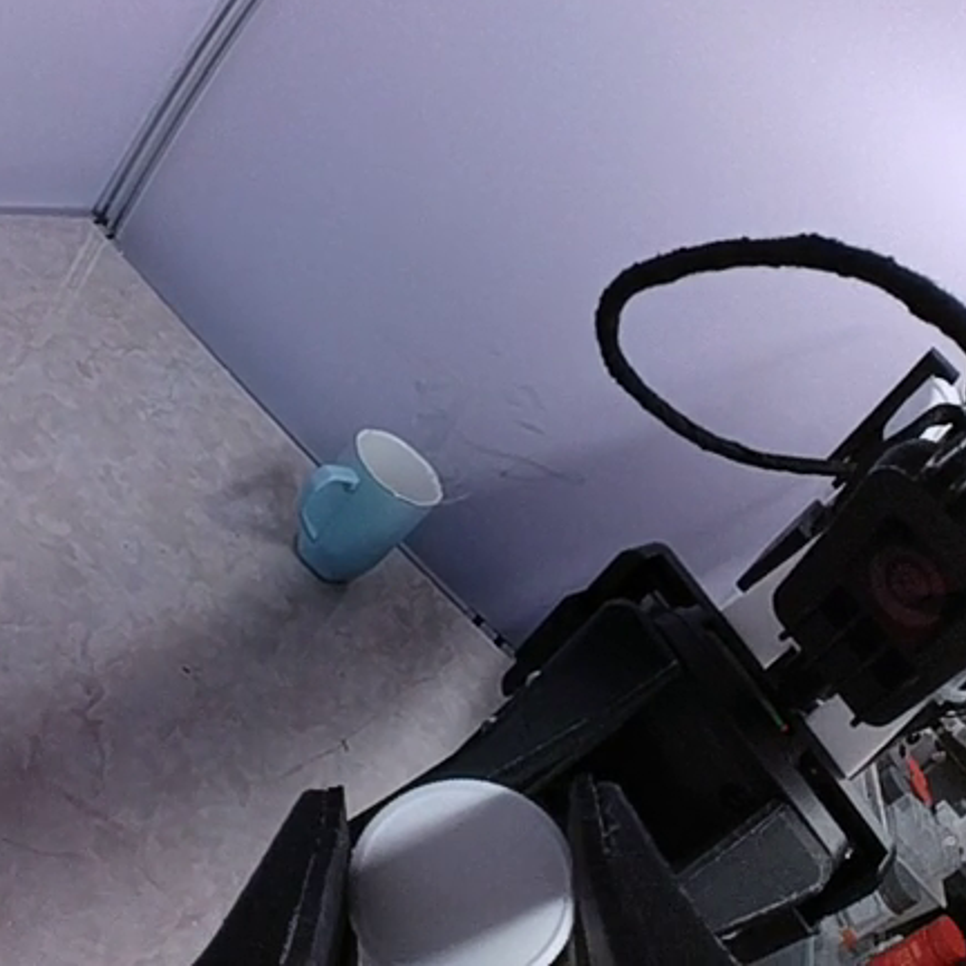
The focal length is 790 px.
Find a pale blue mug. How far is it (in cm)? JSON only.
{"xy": [363, 502], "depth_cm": 58.5}
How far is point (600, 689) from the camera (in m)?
0.147
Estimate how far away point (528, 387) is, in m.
0.762
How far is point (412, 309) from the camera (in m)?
0.792
